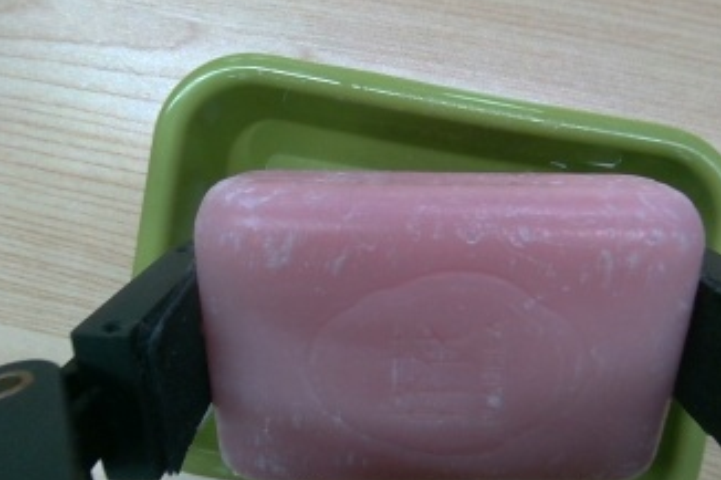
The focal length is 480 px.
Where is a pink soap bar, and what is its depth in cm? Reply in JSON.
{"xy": [447, 310], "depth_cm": 7.0}
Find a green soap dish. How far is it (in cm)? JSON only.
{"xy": [262, 111], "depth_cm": 11.3}
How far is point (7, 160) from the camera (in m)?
0.138
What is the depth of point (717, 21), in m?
0.135
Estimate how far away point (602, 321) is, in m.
0.072
